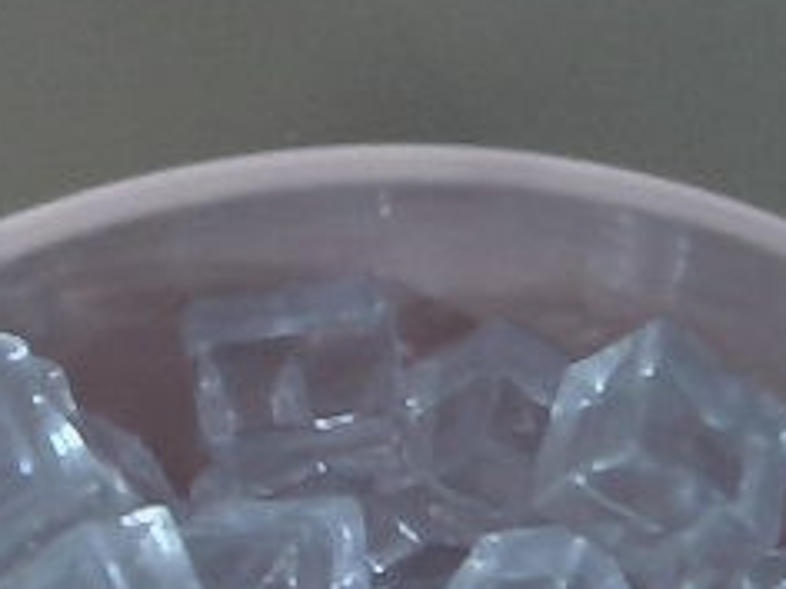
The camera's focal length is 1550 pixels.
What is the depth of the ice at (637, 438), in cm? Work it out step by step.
Real size ≈ 3.2 cm
Edge pixels: (561, 386), (774, 534)
Size in the image = √((774 − 561)² + (534 − 386)²) = 259 px
Depth = focal length × real size / size in the image = 1550 × 3.2 / 259 = 19.2 cm
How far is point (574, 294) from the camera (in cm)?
18.5
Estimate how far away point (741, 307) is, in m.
0.17
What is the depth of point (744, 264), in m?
0.15
